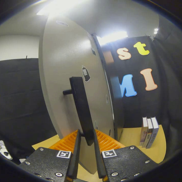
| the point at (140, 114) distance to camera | 89.0 cm |
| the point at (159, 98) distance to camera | 77.1 cm |
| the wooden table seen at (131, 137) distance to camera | 54.0 cm |
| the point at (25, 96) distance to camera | 91.5 cm |
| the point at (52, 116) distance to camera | 11.4 cm |
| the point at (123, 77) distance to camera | 97.8 cm |
